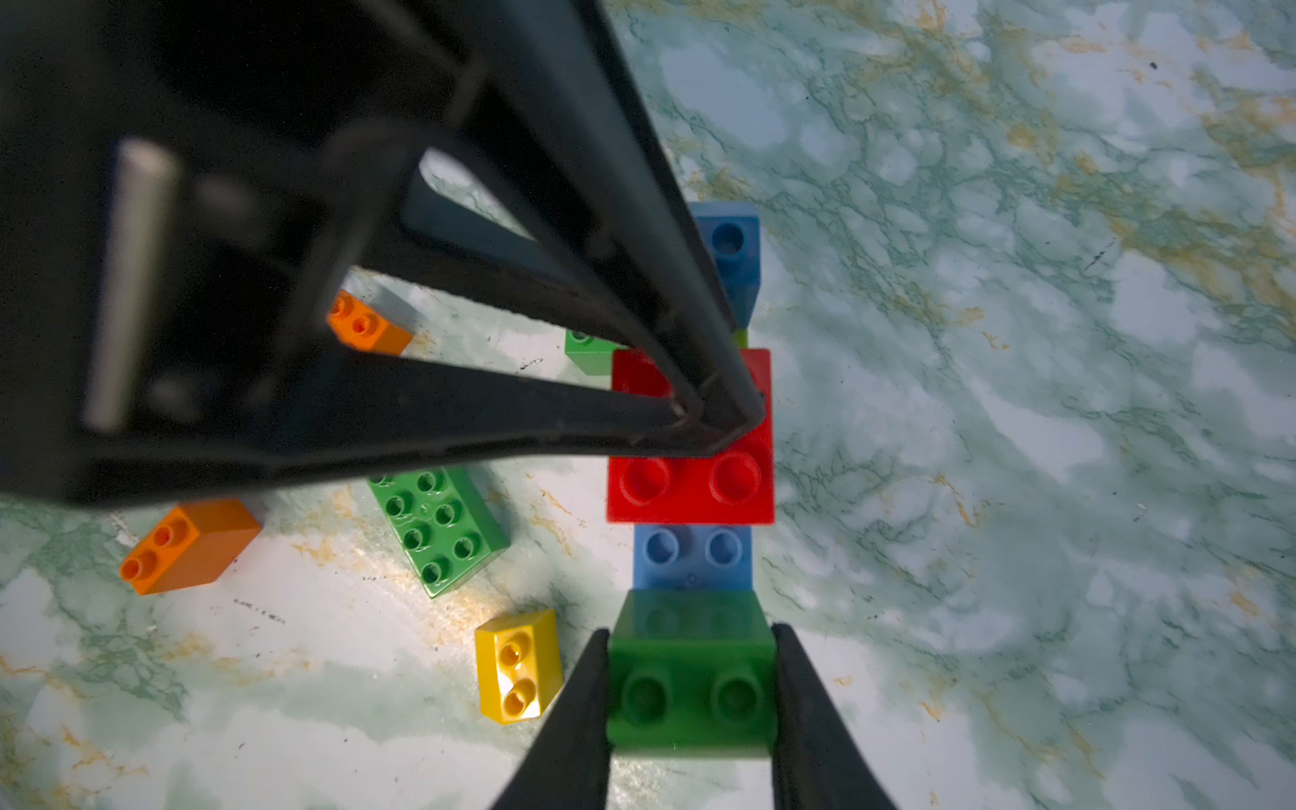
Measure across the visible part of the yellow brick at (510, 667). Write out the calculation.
True size ≈ 3.2 cm
Opposite edges: (477, 672), (560, 662)
Apparent size = sqrt((560 - 477)^2 + (672 - 662)^2) = 84 px
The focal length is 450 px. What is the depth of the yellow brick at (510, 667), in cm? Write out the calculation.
Distance from the camera = focal length * true size / apparent size = 450 * 3.2 / 84 = 17.1 cm
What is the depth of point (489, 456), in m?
0.062
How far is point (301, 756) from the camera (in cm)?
19.5
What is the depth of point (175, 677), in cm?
20.3
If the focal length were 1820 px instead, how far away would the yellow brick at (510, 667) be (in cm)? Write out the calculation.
Distance from the camera = focal length * true size / apparent size = 1820 * 3.2 / 84 = 69.3 cm
